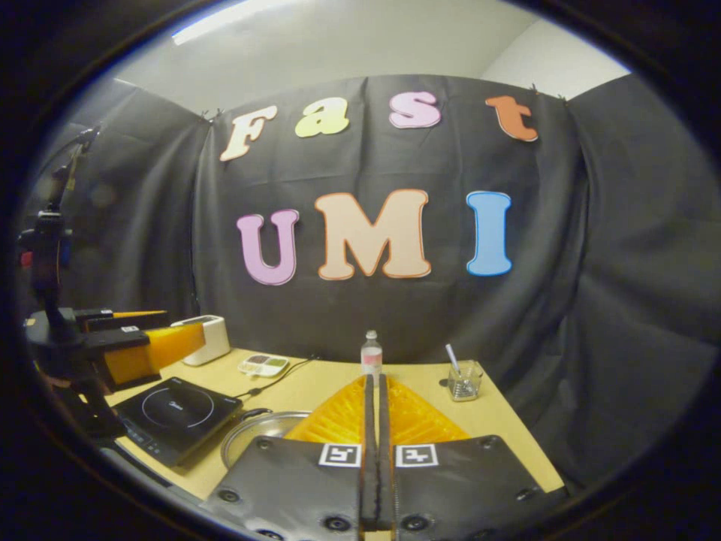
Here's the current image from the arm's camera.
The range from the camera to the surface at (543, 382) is 65 cm.
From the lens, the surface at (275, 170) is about 81 cm away.
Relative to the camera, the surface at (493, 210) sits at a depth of 68 cm.
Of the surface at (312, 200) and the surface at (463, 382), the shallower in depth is the surface at (463, 382).
